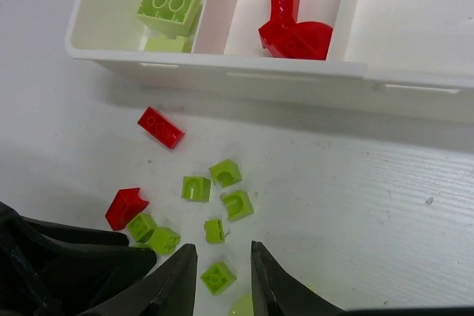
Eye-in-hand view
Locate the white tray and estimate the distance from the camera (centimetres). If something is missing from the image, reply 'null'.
x=233, y=76, 20.0 cm
